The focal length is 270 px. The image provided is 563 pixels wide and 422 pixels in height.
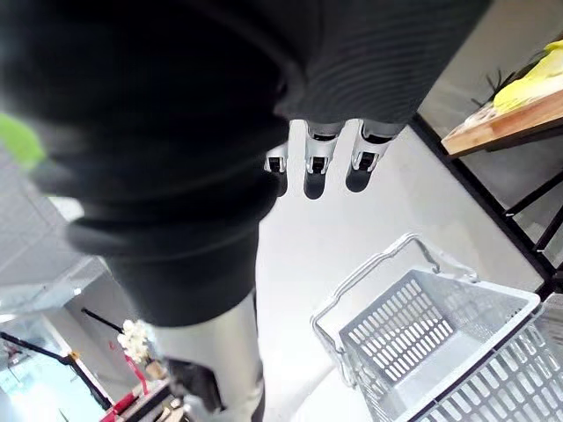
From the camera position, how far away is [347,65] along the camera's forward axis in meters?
0.067

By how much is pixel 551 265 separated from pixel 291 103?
1.190m

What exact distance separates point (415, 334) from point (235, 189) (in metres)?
0.711

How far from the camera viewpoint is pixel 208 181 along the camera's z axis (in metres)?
0.062

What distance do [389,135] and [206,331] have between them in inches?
4.37

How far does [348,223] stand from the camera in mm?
908

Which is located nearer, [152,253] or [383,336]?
[152,253]

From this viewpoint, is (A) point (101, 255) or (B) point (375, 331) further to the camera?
(B) point (375, 331)

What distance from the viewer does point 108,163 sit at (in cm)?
5.5

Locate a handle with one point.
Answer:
(361, 272)

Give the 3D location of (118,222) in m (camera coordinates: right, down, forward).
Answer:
(-0.037, 0.000, 0.063)

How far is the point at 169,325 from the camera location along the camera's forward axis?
0.082m

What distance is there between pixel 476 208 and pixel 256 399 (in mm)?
1045

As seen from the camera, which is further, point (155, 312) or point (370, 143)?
point (370, 143)

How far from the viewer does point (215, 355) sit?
8.5cm

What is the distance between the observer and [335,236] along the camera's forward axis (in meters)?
0.906

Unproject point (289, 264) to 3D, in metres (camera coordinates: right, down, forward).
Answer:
(0.053, 0.146, 0.906)

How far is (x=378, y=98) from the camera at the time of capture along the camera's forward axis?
0.081m
